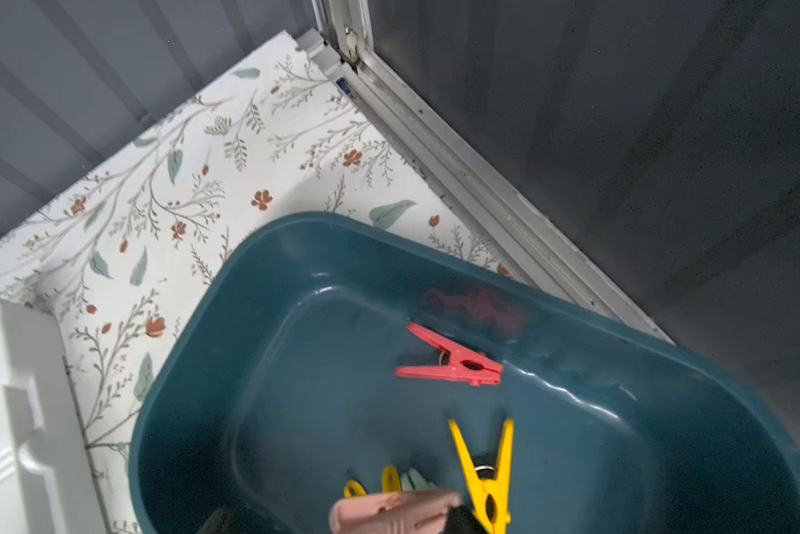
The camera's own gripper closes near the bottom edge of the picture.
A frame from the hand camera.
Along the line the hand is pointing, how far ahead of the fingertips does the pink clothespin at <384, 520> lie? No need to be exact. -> 3 cm
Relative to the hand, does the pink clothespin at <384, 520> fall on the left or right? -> right
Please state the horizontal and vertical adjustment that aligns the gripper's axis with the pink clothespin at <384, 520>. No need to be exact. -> 1 cm to the right, 4 cm down
